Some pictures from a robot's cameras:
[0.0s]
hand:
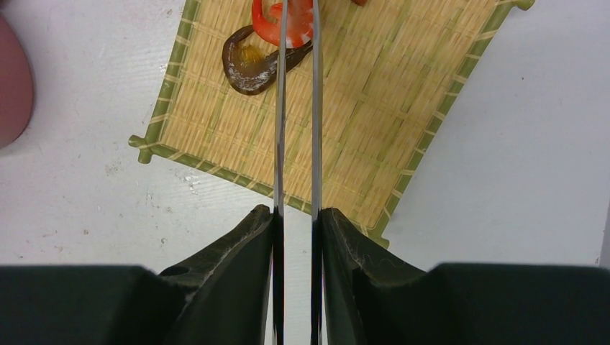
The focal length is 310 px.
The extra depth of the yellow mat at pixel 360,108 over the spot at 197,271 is one hundred seventy-seven millimetres.
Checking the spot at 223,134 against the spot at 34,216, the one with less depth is the spot at 223,134.
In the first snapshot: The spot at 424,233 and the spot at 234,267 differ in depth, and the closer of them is the spot at 234,267.
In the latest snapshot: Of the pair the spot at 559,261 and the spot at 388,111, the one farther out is the spot at 559,261.
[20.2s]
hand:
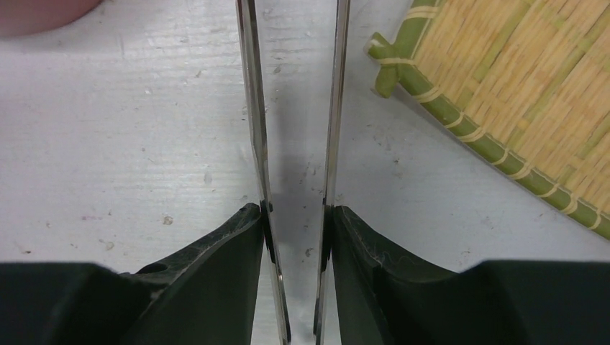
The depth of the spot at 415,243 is one hundred seventy millimetres.
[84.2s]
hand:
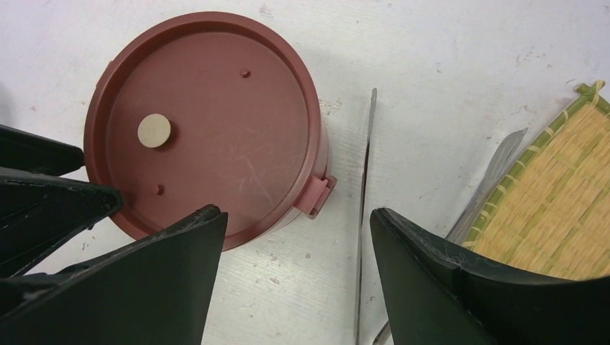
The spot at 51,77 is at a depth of three hundred ninety-eight millimetres.
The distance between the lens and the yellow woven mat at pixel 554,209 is two hundred ninety-six millimetres.
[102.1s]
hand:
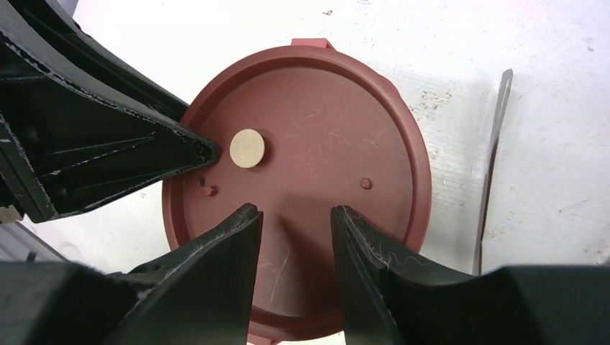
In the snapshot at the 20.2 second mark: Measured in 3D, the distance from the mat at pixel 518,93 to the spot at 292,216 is one hundred twenty-two millimetres.
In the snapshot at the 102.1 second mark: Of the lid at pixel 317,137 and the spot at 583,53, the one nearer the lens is the lid at pixel 317,137.
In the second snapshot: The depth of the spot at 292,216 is one hundred sixty-five millimetres.
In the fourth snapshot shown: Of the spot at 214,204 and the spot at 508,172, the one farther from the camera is the spot at 508,172.
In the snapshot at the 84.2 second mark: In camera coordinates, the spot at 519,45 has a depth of three hundred twenty millimetres.
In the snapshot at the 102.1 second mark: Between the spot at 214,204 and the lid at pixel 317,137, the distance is sixty-eight millimetres.
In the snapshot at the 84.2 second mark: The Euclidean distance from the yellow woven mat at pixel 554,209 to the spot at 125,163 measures three hundred sixty-eight millimetres.
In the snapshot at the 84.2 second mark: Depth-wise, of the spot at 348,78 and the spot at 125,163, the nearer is the spot at 125,163.
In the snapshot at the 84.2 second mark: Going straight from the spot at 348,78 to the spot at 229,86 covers one hundred eighty-seven millimetres.
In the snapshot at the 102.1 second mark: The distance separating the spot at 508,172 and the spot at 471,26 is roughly one hundred thirty-six millimetres.
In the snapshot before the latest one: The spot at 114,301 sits sixty-two millimetres from the camera.
